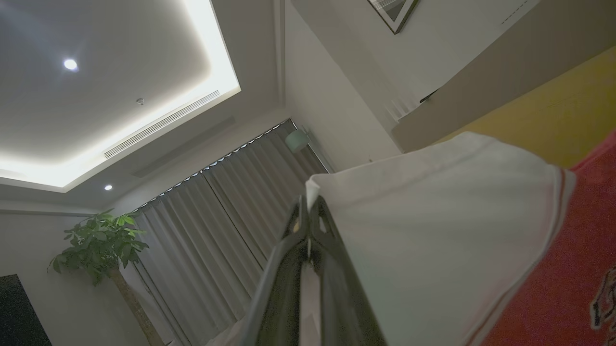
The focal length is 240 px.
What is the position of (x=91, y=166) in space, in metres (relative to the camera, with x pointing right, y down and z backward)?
(-2.255, -0.172, -2.372)

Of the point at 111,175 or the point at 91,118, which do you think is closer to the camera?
the point at 91,118

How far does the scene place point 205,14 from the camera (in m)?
1.84

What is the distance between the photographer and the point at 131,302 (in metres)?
2.37

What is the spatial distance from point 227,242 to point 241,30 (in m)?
2.54

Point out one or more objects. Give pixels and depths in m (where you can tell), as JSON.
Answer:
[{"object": "plant", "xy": [98, 245], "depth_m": 2.275}, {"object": "garment", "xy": [433, 254]}]

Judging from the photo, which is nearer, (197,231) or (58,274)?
(58,274)

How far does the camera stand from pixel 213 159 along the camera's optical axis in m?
3.35

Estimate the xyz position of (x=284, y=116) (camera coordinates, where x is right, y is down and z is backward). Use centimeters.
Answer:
(-35.1, -101.5, -357.4)

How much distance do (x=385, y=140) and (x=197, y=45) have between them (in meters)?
1.83

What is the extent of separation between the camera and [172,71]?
2137 mm

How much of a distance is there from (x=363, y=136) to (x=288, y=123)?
1869 millimetres

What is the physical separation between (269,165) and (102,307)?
2.45 meters

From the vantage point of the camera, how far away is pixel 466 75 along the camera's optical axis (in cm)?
96.9

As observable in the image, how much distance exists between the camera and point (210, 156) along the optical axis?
3.35m

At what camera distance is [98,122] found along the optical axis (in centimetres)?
210.4

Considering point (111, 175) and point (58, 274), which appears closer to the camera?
point (58, 274)

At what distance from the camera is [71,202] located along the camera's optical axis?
2642 millimetres
